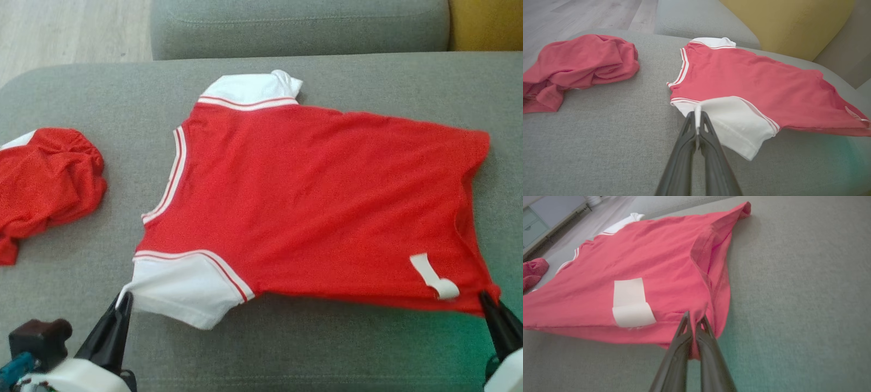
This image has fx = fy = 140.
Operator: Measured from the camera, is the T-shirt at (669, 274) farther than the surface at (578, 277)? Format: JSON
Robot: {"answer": false}
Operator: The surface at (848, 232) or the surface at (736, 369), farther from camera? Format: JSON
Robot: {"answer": "surface at (848, 232)"}
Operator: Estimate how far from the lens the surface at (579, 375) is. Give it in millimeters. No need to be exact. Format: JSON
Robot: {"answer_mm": 176}
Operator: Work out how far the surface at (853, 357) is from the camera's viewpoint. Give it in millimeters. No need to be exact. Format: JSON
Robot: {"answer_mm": 120}
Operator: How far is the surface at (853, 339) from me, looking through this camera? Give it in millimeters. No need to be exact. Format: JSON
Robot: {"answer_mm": 126}
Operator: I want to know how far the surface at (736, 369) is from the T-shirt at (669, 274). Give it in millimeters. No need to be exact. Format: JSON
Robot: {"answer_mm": 146}
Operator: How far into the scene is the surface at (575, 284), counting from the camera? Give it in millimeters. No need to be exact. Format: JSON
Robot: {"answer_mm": 236}
